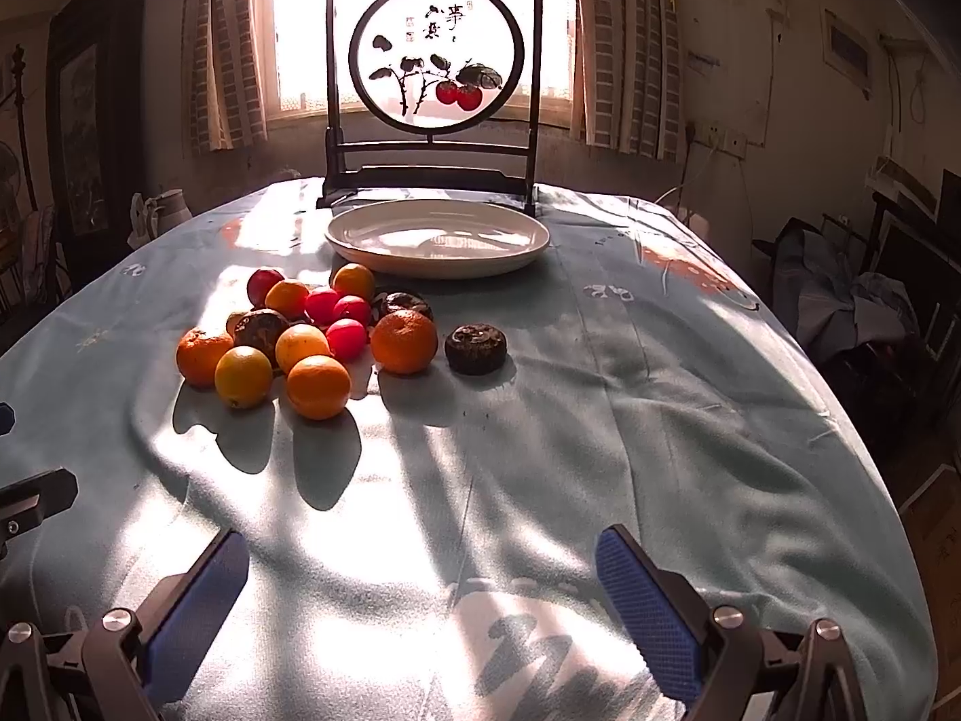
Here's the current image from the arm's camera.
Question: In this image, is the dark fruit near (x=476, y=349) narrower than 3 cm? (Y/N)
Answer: N

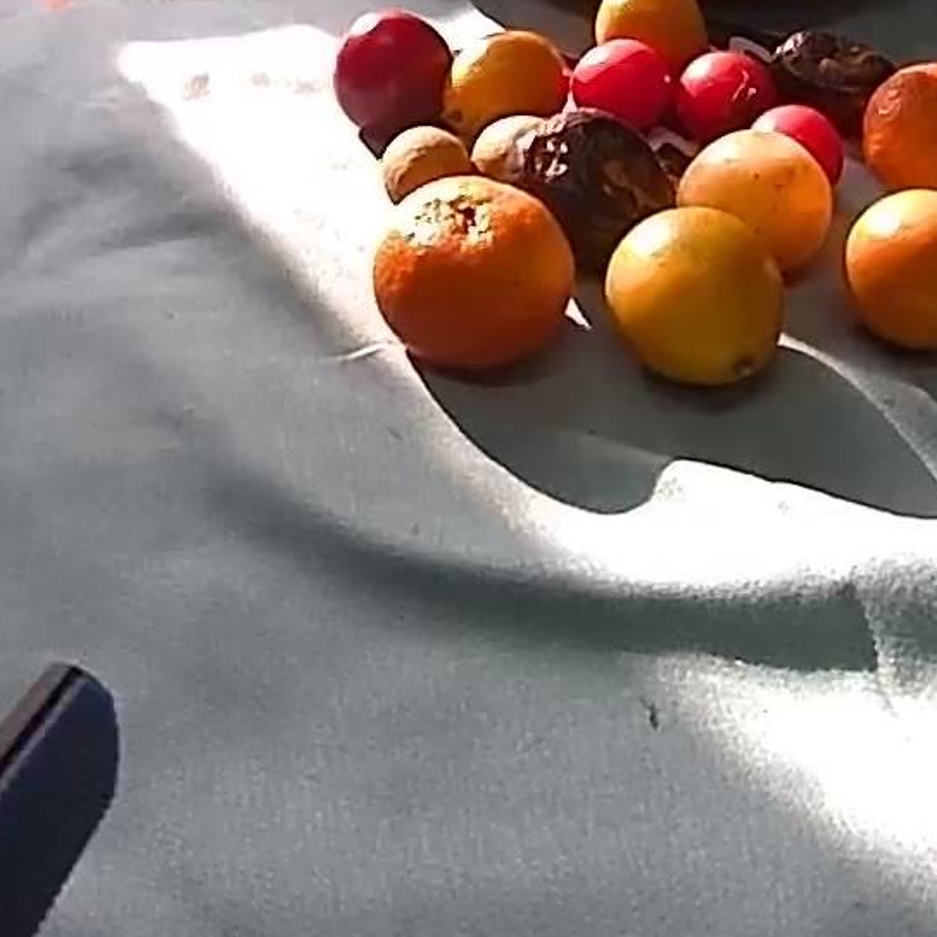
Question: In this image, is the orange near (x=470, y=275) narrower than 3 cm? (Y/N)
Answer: N

